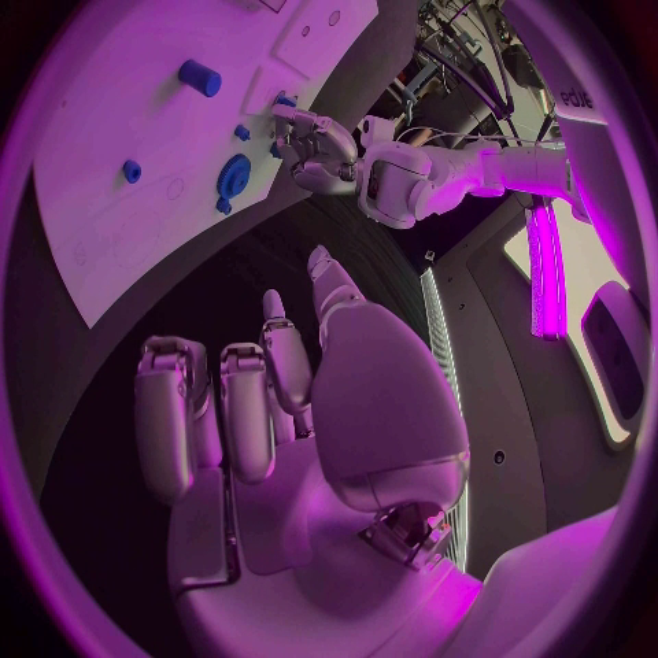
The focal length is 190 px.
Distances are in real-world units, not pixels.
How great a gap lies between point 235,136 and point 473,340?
2.146 metres

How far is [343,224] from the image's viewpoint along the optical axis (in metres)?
1.578

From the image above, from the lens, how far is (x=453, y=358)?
1.666m

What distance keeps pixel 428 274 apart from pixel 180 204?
3249mm

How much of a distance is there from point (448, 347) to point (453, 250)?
154.3cm

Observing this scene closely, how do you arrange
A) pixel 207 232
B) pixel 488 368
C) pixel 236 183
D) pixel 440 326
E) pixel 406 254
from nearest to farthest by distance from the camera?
pixel 236 183, pixel 207 232, pixel 488 368, pixel 440 326, pixel 406 254

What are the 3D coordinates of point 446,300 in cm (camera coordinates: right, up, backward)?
(163.1, 29.7, -214.0)

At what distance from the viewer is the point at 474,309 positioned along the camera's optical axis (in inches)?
65.33

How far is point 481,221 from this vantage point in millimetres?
2088

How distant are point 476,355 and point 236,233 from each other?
201.1 cm

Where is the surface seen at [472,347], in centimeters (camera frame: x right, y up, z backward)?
(149.1, -15.1, -150.3)

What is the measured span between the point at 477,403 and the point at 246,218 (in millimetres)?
1854

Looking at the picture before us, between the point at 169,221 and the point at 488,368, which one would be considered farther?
the point at 488,368

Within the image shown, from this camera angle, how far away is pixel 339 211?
1623 millimetres

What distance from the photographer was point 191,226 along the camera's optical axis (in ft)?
0.736

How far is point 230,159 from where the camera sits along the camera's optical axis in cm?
20.3

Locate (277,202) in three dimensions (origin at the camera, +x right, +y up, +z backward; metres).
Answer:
(-0.139, 0.307, -0.501)

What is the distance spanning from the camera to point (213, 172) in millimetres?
190

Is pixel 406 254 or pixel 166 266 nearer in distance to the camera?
pixel 166 266

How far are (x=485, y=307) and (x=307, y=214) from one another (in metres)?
1.931

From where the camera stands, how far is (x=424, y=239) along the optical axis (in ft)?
8.480

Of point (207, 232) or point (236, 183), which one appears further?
point (207, 232)

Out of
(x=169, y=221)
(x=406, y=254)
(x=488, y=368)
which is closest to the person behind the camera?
(x=169, y=221)
